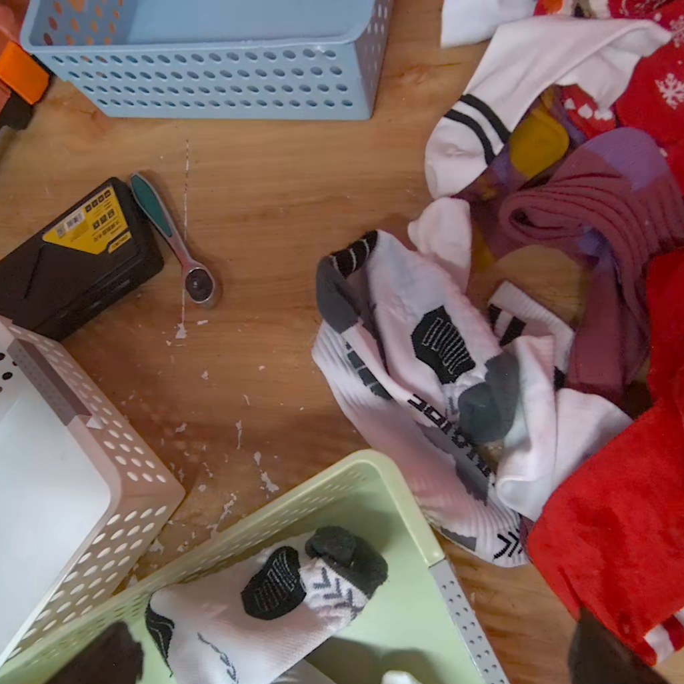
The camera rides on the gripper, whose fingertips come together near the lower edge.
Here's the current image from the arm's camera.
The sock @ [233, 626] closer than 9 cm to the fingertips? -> No
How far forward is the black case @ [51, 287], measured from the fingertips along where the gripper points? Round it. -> 0.33 m
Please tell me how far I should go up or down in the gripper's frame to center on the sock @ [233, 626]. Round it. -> Down 0.14 m
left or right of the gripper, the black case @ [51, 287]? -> Left
